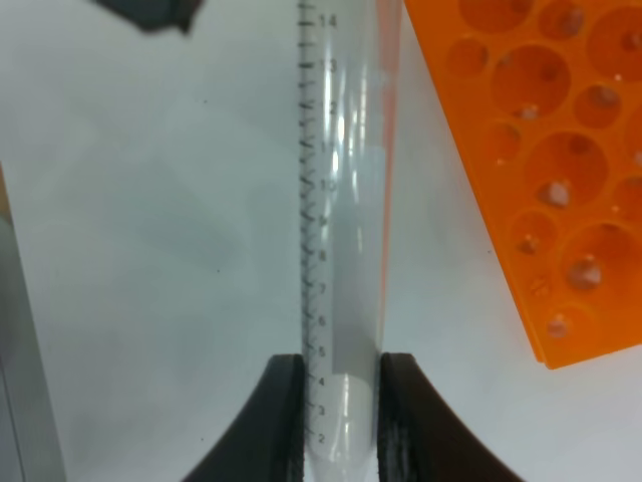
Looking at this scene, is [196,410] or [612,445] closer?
[612,445]

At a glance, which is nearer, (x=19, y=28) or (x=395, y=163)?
(x=395, y=163)

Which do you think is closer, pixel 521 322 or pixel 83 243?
pixel 521 322

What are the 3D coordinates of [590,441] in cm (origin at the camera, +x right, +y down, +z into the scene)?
(10.8, 8.1, 25.0)

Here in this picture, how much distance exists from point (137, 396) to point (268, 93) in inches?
6.82

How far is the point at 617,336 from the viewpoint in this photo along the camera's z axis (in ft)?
0.79

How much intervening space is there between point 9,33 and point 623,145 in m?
0.33

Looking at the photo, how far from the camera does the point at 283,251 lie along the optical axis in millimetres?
308

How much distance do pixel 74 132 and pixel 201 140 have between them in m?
0.08

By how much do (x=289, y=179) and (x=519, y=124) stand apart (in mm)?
118

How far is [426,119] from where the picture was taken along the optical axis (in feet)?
0.94

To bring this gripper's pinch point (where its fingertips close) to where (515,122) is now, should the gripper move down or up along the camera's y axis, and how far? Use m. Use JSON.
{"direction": "up", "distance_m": 0.077}

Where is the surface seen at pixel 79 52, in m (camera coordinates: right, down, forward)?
(-0.138, -0.107, 0.350)

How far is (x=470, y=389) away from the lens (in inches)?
10.27

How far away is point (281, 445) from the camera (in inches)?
3.27

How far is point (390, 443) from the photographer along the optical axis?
9.6 cm

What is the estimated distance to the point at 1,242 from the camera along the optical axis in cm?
35.5

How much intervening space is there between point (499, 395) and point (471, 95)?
125mm

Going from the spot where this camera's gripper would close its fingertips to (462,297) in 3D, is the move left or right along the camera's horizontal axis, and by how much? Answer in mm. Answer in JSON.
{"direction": "right", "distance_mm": 58}

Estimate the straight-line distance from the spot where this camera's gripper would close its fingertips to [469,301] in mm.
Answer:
157

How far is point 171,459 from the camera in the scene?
317mm

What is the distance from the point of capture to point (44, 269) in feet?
1.14

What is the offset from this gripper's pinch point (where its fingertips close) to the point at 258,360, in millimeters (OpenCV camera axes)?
(-35, 30, 188)

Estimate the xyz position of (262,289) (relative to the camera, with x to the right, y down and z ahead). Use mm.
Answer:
(-31, 24, 311)

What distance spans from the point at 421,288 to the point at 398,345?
0.03m
